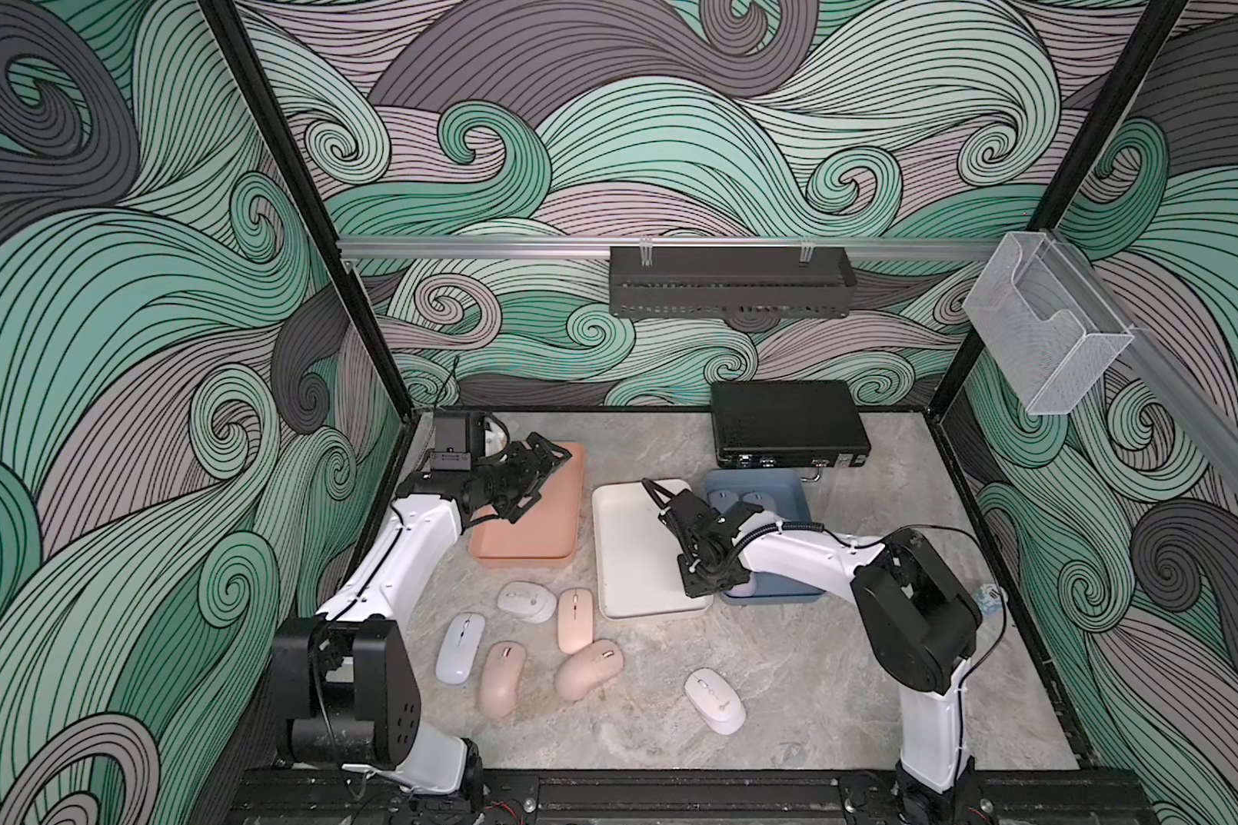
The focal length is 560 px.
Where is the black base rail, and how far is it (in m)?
(843, 806), 0.749 m
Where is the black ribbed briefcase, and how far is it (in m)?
(751, 430), 1.115 m
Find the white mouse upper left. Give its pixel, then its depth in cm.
(534, 602), 91.5 cm
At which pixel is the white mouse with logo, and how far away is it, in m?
(723, 709), 0.808 m
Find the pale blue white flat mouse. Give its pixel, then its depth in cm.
(457, 658), 87.3 cm
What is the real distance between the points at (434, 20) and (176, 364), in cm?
55.8
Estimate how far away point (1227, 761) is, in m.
0.657
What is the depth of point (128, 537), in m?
0.610
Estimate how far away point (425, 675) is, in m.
0.866
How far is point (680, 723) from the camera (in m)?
0.822
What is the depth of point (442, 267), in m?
1.028
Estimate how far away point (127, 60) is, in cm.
61.2
